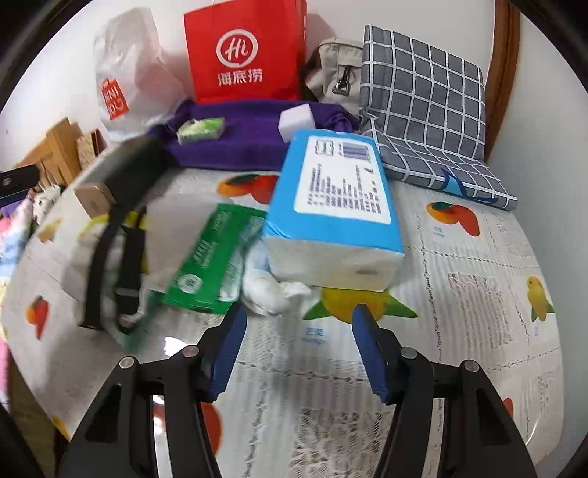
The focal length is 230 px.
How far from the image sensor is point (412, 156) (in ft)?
0.867

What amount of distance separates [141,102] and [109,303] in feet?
1.410

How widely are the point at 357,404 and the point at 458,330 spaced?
0.339 ft

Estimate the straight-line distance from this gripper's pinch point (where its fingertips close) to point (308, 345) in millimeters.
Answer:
32

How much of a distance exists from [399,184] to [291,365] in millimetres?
243

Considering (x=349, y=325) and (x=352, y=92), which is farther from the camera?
(x=352, y=92)

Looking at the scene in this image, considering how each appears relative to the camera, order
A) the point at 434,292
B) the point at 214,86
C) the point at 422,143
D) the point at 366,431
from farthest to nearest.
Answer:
the point at 214,86 → the point at 422,143 → the point at 434,292 → the point at 366,431

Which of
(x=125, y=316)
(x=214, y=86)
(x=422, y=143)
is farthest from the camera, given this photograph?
(x=214, y=86)

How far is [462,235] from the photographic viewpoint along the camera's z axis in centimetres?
21.1

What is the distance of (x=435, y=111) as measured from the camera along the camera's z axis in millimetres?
290

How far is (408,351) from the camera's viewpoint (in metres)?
0.073

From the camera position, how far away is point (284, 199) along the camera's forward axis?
0.490ft

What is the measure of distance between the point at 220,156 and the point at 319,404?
0.913 feet

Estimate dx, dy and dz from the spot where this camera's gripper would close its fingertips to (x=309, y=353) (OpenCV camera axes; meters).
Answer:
(0.006, 0.032, 0.011)

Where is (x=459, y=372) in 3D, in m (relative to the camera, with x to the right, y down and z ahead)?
(0.060, 0.046, 0.060)

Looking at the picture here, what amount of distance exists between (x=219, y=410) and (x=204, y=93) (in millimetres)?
533

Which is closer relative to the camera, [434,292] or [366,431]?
[366,431]

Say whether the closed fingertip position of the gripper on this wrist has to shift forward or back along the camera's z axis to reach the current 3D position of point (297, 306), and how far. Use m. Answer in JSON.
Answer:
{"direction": "forward", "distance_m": 0.033}

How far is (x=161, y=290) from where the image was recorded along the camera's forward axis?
0.145 metres

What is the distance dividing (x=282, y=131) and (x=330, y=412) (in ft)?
1.087

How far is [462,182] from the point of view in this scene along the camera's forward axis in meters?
0.240

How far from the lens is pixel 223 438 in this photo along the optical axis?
0.331 ft

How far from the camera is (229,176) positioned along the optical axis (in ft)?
0.865

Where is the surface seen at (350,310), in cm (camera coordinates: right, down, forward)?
(3.8, 4.5, 16.0)

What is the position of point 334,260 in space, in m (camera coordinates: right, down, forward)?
(0.023, 0.006, 0.141)

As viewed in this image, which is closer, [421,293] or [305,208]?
[305,208]

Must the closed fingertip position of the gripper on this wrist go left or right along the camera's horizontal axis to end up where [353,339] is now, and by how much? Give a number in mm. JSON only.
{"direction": "right", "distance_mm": 37}
